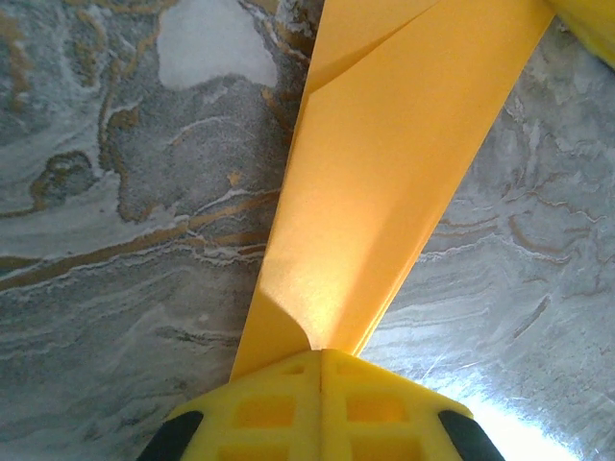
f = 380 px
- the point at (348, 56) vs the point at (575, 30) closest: the point at (348, 56)
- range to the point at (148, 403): 7.4 cm
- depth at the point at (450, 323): 12.0 cm
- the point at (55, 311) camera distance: 6.2 cm
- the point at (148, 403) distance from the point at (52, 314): 2.6 cm
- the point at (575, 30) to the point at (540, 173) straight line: 4.3 cm
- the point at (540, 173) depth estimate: 12.8 cm
